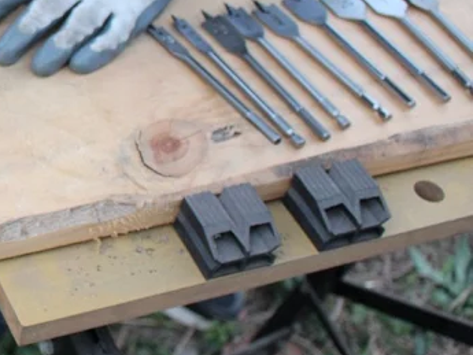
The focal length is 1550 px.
The black plastic clamp at (228, 230) is how far from the camera? [metres] about 1.019m
How much distance separates the camera from pixel (283, 154)? [metres] about 1.084m
What depth does the camera see pixel (366, 188) at? [metres] about 1.062m
How long would a straight line from the black plastic clamp at (228, 230) to pixel (239, 69) be? [metres] about 0.170m
